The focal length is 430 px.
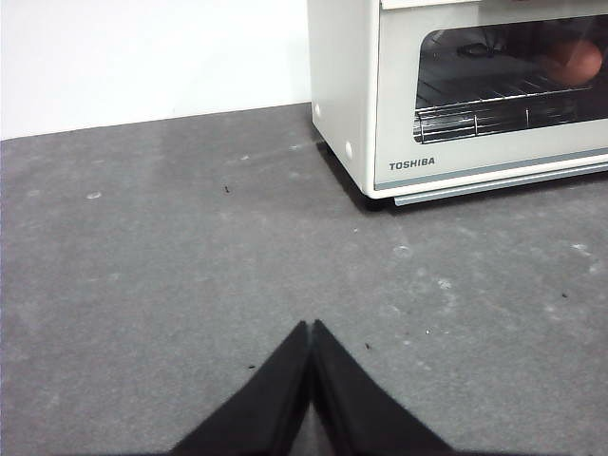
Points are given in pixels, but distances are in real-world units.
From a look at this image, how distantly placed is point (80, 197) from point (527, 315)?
44.2cm

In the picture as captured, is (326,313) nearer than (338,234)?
Yes

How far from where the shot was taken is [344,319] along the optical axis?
11.60 inches

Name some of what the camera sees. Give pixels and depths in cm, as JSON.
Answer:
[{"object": "egg", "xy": [576, 62], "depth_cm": 35.8}]

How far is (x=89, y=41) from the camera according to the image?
1.938 ft

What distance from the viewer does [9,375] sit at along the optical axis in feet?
0.88

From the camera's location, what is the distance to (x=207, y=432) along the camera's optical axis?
0.07m

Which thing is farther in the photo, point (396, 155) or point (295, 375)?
point (396, 155)

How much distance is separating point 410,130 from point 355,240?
0.10 meters

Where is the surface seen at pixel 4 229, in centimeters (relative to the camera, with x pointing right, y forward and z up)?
(-29.7, 41.9, -0.1)

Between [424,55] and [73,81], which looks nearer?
[424,55]

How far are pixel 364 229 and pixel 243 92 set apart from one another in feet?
1.28

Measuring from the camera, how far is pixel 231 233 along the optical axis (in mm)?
393

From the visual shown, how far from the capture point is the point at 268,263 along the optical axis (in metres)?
0.35

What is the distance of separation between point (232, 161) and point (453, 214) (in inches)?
10.65

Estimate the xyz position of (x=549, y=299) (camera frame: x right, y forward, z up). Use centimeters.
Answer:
(16.5, 30.1, -5.0)

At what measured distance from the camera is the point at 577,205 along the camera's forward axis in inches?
15.85

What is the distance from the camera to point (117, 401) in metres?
0.25
